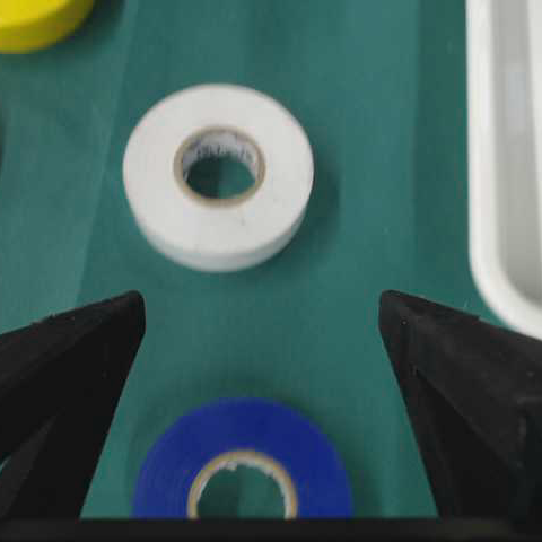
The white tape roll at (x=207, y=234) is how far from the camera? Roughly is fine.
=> Approx. 28 cm.
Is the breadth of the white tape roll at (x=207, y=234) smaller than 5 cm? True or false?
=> False.
